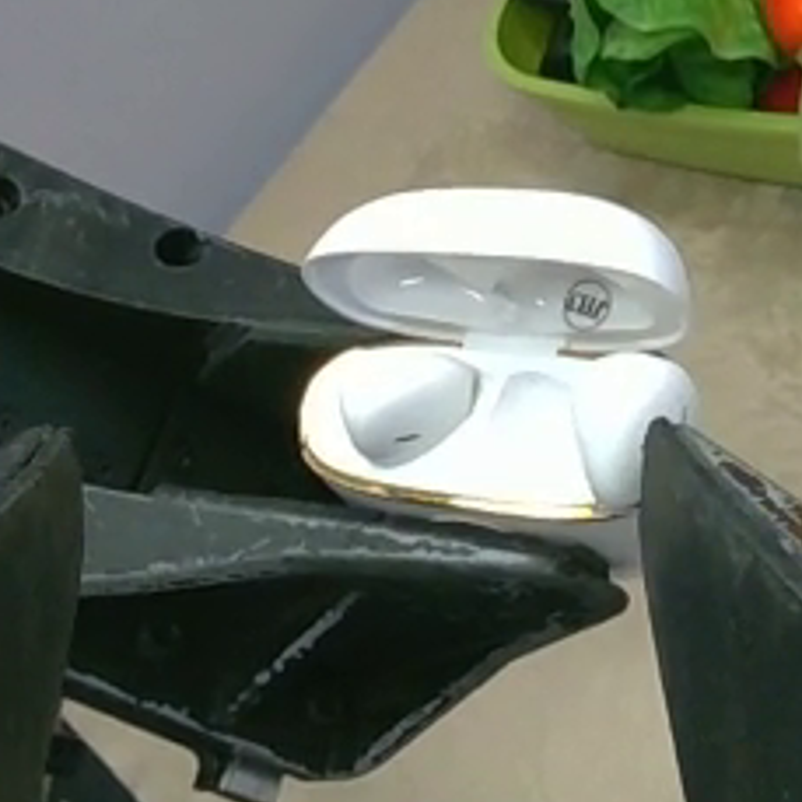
Tell me the width of the white earbud @ 404,397 in the real world.
1.7 cm
Next, the distance between the white charging case @ 516,281 and the white earbud @ 404,397.
2.0 cm
